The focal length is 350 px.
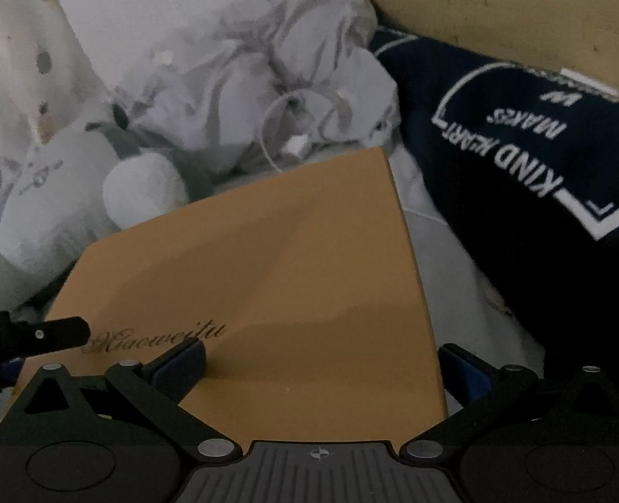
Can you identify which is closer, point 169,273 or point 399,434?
point 399,434

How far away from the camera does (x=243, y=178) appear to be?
0.748 meters

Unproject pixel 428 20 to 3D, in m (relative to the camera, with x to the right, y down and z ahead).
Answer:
(0.309, -0.618, 0.762)

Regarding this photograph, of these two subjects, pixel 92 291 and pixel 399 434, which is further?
pixel 92 291

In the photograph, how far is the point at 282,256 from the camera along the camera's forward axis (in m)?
0.156

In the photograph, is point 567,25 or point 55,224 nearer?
point 567,25

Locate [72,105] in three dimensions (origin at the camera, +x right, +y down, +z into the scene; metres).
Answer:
(-0.901, -0.553, 1.044)

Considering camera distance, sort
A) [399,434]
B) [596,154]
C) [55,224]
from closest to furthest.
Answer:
[399,434]
[596,154]
[55,224]

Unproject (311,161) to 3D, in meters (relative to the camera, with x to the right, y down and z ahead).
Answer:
(0.004, -0.182, 0.708)

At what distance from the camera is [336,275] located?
0.139 m

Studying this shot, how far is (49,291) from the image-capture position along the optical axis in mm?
683

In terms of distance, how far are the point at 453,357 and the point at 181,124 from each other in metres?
0.814

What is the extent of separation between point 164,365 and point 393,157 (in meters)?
0.582

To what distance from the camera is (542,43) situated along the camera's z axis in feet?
1.513

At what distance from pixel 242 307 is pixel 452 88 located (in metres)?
0.540

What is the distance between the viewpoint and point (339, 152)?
0.699m

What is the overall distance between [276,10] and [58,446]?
107.9 centimetres

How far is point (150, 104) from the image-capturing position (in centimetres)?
86.8

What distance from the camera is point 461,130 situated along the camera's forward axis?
45.1cm

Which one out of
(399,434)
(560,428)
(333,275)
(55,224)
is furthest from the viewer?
(55,224)

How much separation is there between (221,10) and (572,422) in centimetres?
118.3

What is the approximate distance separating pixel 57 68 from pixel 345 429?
4.823ft

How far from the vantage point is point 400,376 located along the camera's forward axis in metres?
0.103
